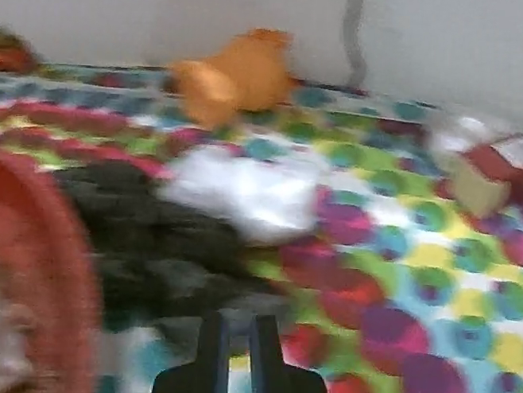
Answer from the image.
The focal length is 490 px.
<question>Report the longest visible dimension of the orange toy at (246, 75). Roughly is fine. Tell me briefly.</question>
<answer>From one end to the other, the orange toy at (246, 75) is roughly 73 mm.</answer>
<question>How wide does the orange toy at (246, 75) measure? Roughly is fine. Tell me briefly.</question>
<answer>The real-world width of the orange toy at (246, 75) is close to 46 mm.</answer>
